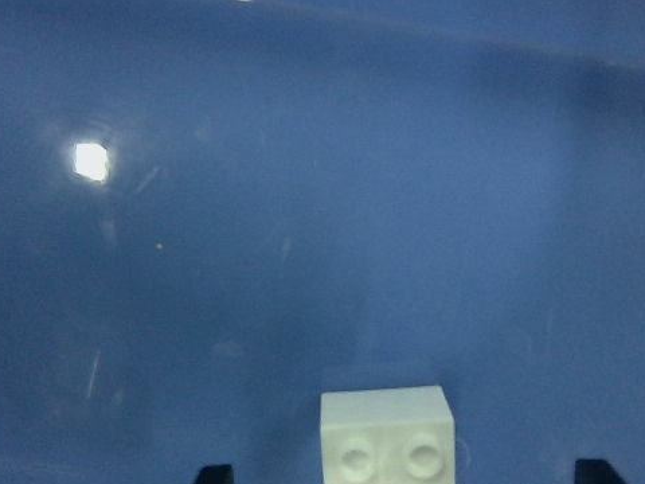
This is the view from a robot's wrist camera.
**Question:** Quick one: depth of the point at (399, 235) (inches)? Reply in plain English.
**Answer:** In camera coordinates, the point at (399, 235) has a depth of 6.3 inches.

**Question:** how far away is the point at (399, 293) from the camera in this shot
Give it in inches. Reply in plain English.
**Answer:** The point at (399, 293) appears at a camera distance of 6.4 inches.

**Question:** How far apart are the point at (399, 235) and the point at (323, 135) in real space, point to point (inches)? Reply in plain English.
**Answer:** The estimated distance from the point at (323, 135) to the point at (399, 235) is 1.3 inches.

